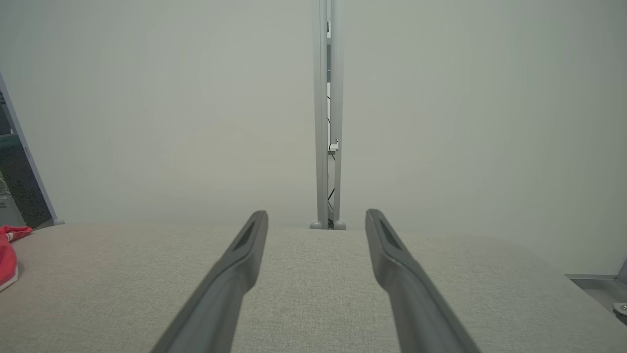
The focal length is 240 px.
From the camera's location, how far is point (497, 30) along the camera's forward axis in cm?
54.8

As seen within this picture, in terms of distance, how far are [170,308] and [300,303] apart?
15.1 cm

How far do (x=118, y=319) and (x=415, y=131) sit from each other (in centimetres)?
70.3

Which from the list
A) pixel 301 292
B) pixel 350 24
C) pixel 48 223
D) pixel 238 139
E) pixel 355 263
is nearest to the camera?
pixel 301 292

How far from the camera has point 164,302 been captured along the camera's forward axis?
0.287 meters

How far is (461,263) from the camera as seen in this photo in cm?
36.2

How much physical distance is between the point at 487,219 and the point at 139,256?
34.23 inches

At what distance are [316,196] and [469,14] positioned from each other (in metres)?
0.591

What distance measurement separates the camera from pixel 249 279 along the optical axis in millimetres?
82

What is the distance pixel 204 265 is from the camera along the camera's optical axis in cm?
35.6

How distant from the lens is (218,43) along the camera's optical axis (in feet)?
2.025

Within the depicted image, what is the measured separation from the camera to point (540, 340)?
0.234 meters

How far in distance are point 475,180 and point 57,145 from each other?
129.6 centimetres

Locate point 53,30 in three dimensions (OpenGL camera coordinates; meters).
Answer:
(-0.720, 0.460, -0.622)

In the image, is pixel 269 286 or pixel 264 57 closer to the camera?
pixel 269 286

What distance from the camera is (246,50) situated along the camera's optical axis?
618mm

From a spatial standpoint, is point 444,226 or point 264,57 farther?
point 444,226

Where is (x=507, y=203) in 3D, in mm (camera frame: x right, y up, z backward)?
(568, -23, -692)

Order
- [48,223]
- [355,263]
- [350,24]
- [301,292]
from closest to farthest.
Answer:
1. [301,292]
2. [355,263]
3. [350,24]
4. [48,223]

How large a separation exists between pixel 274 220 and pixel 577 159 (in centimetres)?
88.2

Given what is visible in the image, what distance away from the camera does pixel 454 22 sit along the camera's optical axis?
554mm

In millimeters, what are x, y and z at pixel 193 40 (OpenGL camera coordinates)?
(-308, 403, -618)

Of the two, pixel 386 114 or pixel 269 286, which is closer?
pixel 269 286
